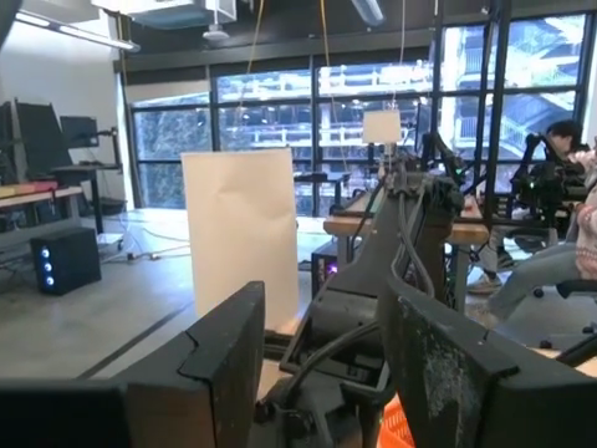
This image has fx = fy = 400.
Robot self-check: advance 80 cm in gripper direction; still short of the tall white cylinder @ (240, 230)?
=> no
Would the gripper have to move left or right to meet the tall white cylinder @ (240, 230)?
=> left
